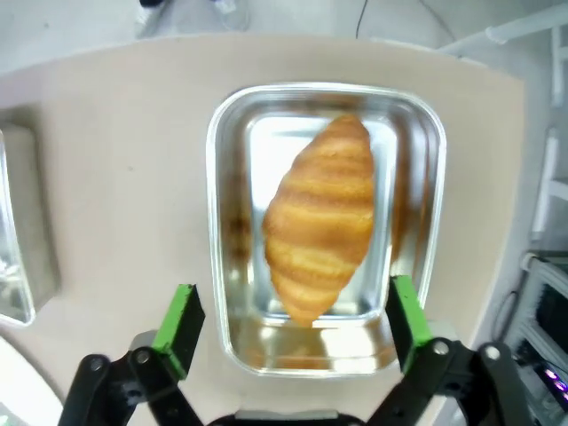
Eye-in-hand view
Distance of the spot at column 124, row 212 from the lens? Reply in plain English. 230 mm from the camera.
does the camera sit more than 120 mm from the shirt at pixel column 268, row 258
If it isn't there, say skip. skip
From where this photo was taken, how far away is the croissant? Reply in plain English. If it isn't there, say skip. About 179 mm from the camera.
